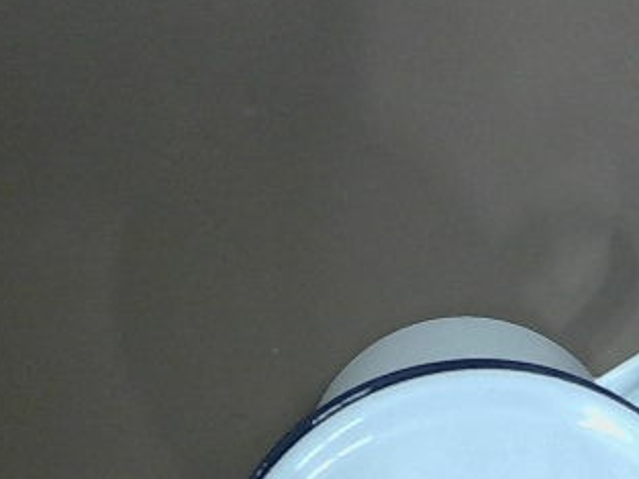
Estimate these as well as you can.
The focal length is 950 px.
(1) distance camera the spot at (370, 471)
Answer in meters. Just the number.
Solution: 0.165
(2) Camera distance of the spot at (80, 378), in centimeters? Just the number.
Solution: 30.2
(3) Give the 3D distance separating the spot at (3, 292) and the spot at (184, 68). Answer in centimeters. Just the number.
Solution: 8.9
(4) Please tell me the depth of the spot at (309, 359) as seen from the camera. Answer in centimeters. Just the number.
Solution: 29.3
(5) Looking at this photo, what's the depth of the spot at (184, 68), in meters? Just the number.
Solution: 0.290
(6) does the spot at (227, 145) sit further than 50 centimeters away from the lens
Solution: No
